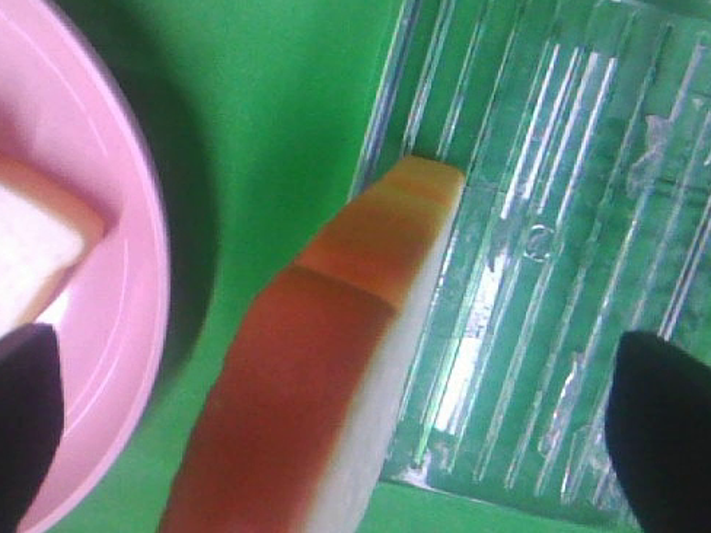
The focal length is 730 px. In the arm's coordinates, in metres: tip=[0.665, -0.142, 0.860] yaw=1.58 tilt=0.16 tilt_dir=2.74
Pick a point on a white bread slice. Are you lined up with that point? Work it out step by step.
White bread slice: pixel (277, 474)
Spot straight below the gripper: (342, 382)
Offset right in the image ≈ -0.011 m
Offset up in the image ≈ -0.001 m
Image right, in the arm's axes = (cos(yaw), sin(yaw)) = (cos(1.58), sin(1.58)) = (-0.009, 1.000)
Image up, in the arm's axes = (-sin(yaw), cos(yaw)) = (-1.000, -0.009)
Move = offset right · image right + offset up · image up = -0.011 · (-0.009, 1.000) + (-0.001) · (-1.000, -0.009) = (0.001, -0.011) m
New position = tip + move = (0.665, -0.142) + (0.001, -0.011) = (0.666, -0.153) m
Distance to move = √(0.001² + (-0.011)²) = 0.011 m
Lined up (within 0.02 m)? 0.011 < 0.02, so yes
